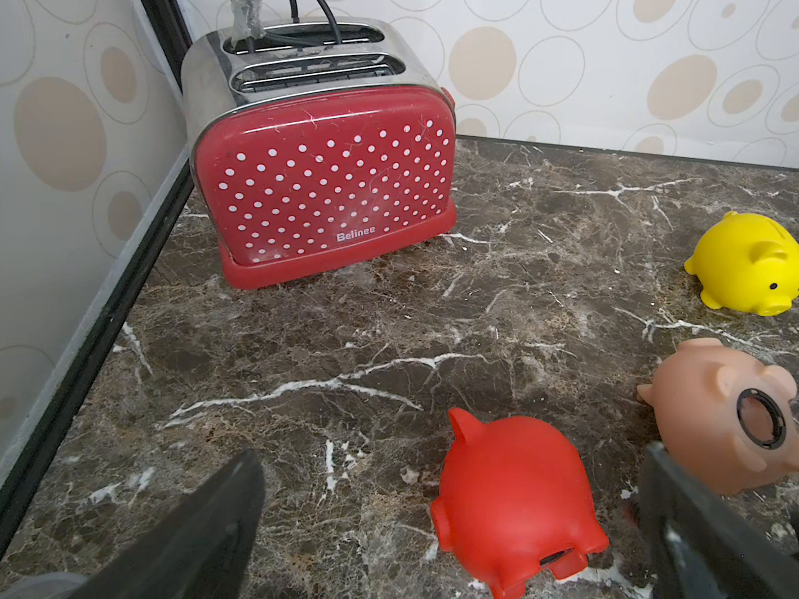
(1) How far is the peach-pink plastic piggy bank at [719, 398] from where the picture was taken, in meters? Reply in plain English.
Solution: Relative to the camera, the peach-pink plastic piggy bank at [719, 398] sits at a depth of 0.309 meters.
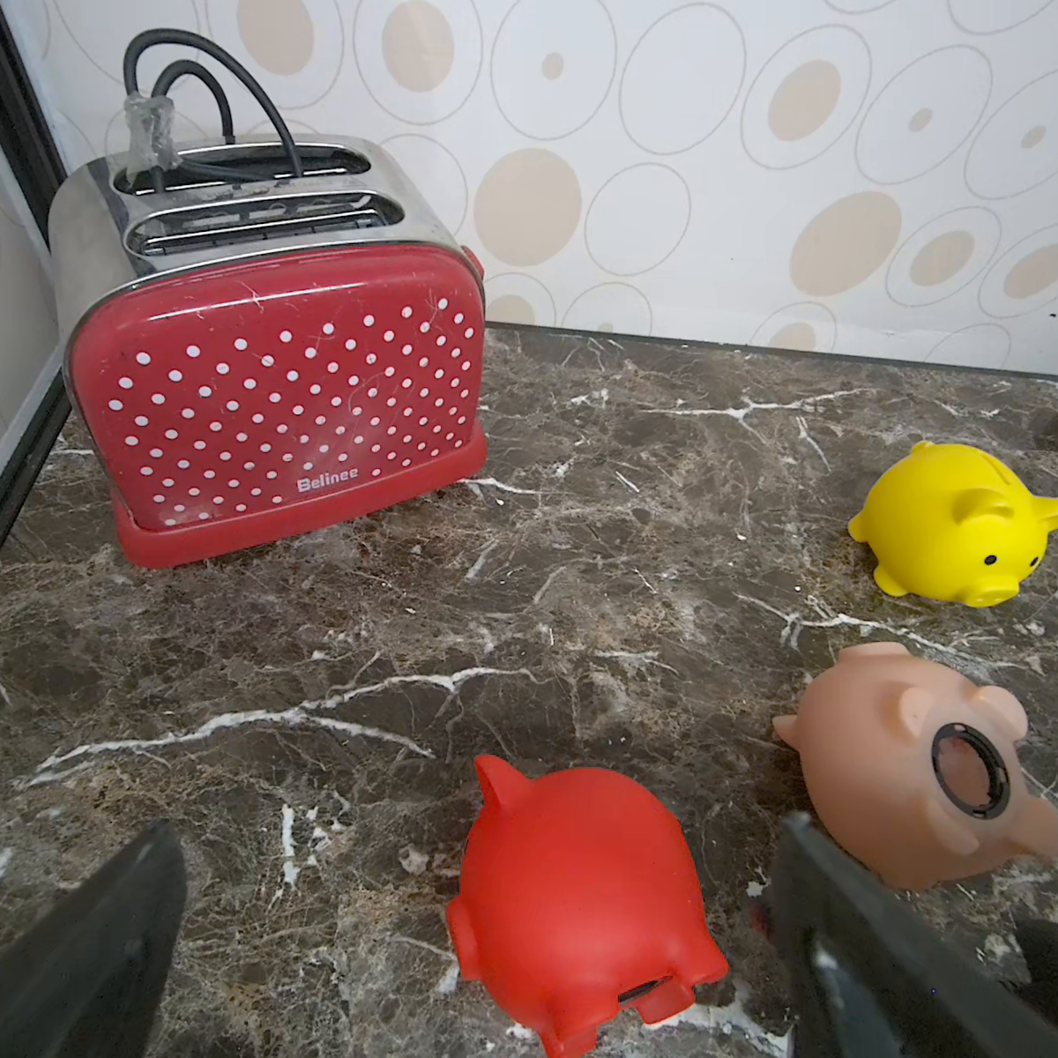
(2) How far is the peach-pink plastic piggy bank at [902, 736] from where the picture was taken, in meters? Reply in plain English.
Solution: Relative to the camera, the peach-pink plastic piggy bank at [902, 736] sits at a depth of 0.305 meters.
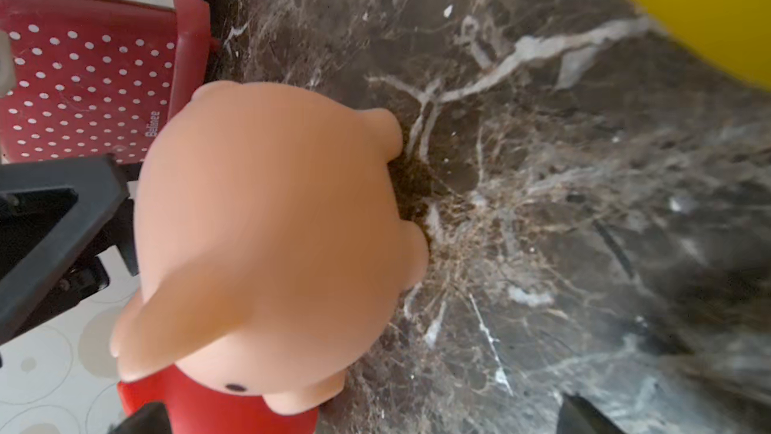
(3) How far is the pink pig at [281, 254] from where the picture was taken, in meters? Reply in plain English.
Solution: Relative to the camera, the pink pig at [281, 254] sits at a depth of 0.117 meters.
